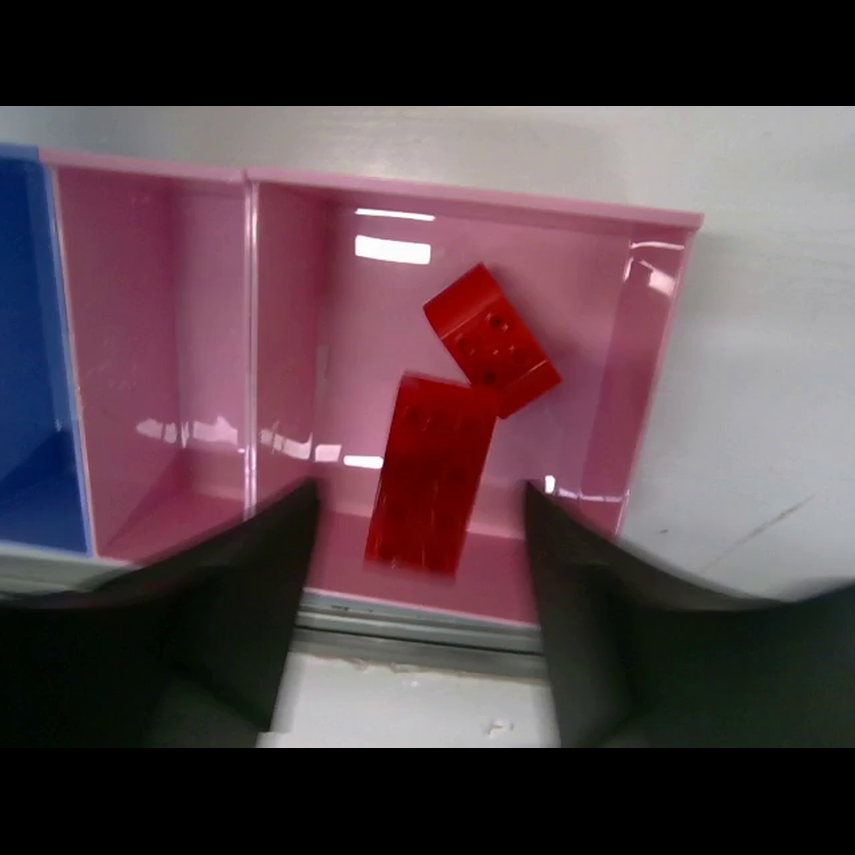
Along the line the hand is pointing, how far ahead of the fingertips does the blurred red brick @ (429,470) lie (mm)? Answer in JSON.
{"result_mm": 13}
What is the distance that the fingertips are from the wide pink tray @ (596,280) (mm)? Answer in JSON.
{"result_mm": 145}
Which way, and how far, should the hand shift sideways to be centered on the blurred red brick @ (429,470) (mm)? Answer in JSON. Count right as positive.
{"right_mm": 3}
